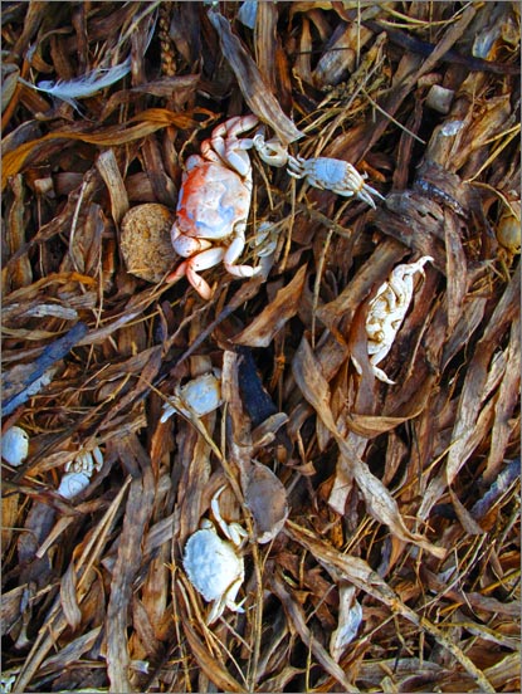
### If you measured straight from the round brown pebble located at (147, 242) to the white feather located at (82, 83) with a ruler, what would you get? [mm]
59 mm

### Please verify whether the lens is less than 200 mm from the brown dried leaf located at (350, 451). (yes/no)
No

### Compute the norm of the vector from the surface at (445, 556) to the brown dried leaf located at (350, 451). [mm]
56 mm

